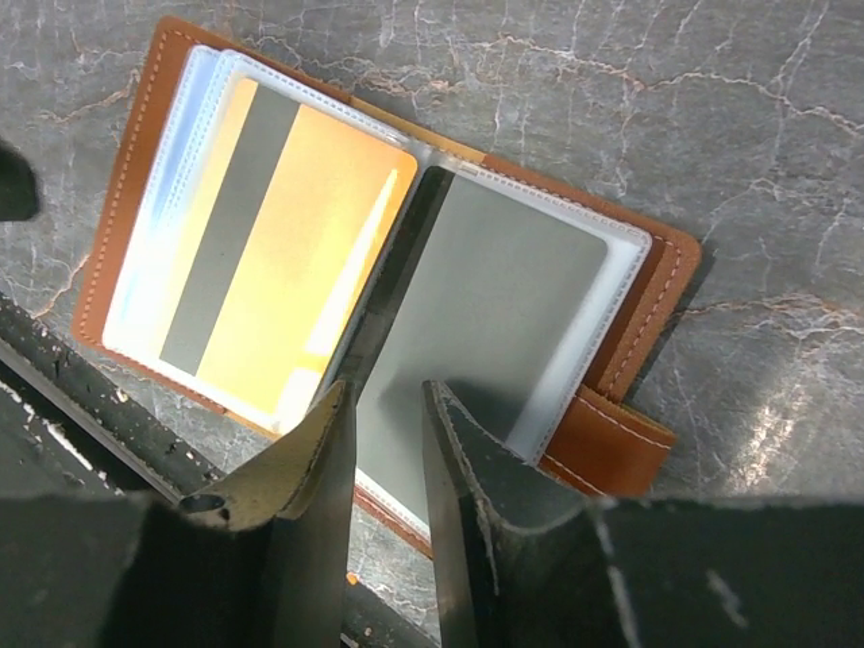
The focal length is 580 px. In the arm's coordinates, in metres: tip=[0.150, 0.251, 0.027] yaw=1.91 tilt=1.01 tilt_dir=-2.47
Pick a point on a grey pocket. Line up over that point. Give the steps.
Grey pocket: at (392, 405)
Where the gripper would land: (403, 391)
Offset right in the picture ≈ -0.004 m
Offset up in the picture ≈ -0.004 m
Picture right, in the arm's axes = (cos(yaw), sin(yaw)) = (cos(1.91), sin(1.91)) = (-0.333, 0.943)
Picture up, in the arm's axes = (-sin(yaw), cos(yaw)) = (-0.943, -0.333)
Move = offset right · picture right + offset up · picture up = -0.004 · (-0.333, 0.943) + (-0.004) · (-0.943, -0.333) = (0.005, -0.002) m
New position = tip + move = (0.150, 0.251) + (0.005, -0.002) = (0.155, 0.249) m
Distance to move = √(0.005² + (-0.002)²) = 0.005 m
Already lined up (within 0.02 m)? 0.005 < 0.02, so yes
